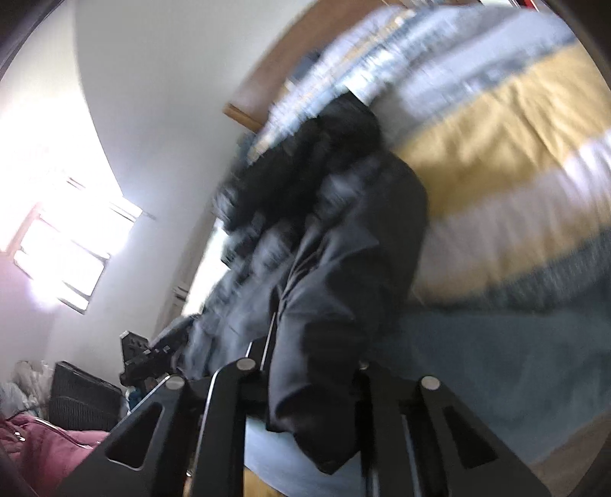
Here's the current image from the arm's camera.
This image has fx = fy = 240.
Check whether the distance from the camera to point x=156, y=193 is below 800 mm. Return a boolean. False
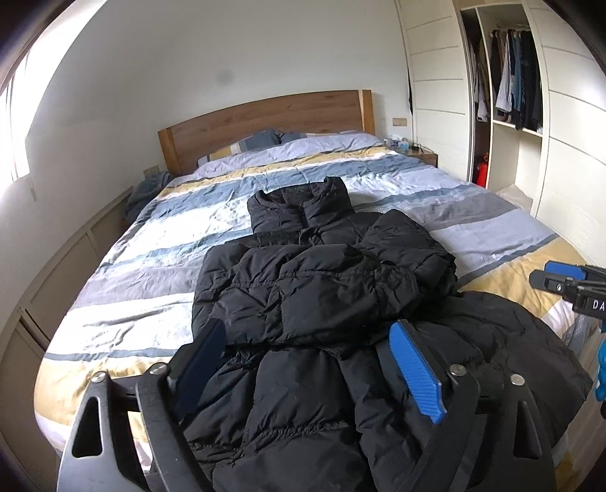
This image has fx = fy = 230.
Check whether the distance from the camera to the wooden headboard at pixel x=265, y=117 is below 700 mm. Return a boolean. False
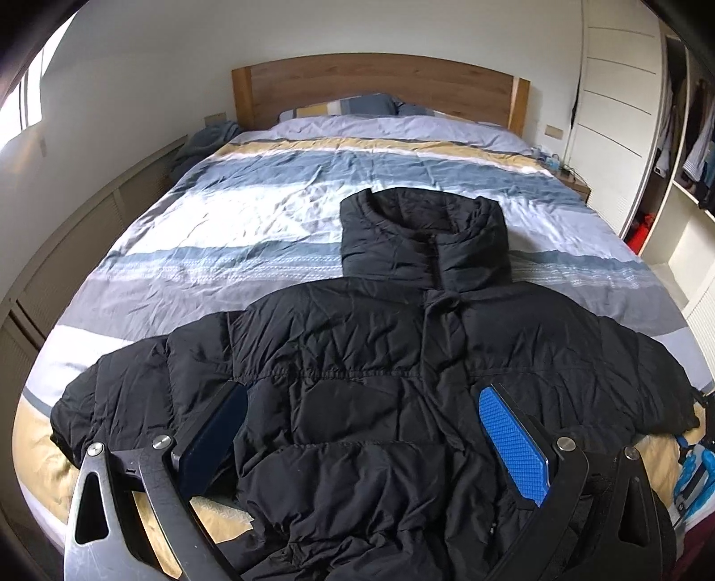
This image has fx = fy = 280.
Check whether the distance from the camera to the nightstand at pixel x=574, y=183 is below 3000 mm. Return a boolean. True
